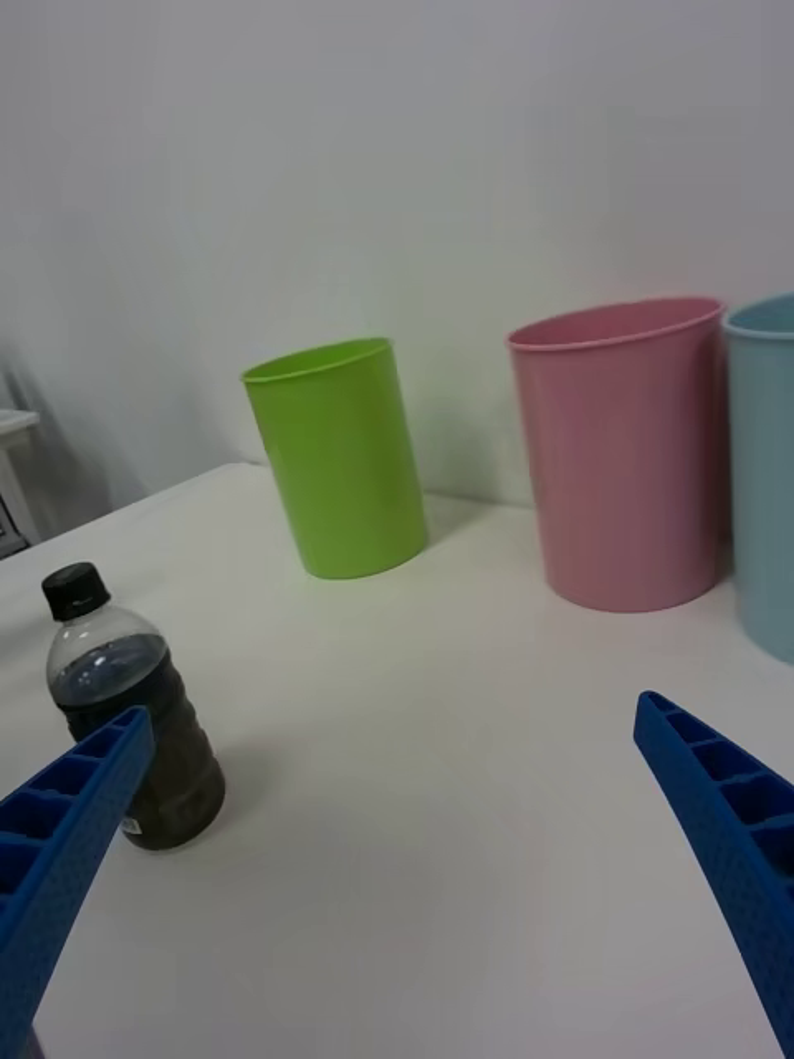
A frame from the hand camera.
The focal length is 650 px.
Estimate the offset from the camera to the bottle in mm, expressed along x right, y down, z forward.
[-162, 69, 359]
